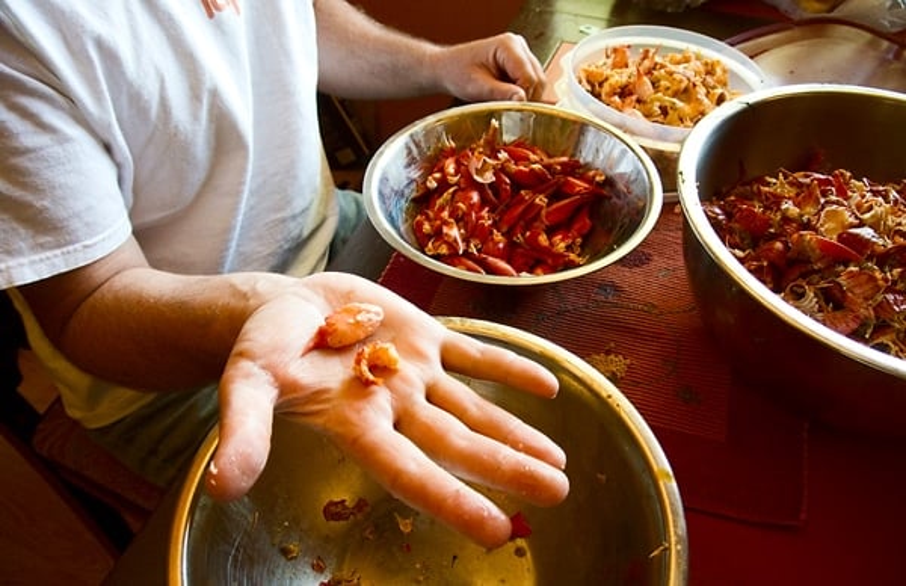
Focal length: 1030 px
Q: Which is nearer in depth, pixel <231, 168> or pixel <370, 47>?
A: Pixel <231, 168>.
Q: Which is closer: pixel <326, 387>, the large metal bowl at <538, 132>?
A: pixel <326, 387>
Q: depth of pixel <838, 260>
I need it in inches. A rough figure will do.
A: 32 in from the camera.
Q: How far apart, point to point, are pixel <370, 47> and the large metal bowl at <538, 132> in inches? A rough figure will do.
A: About 10 in.
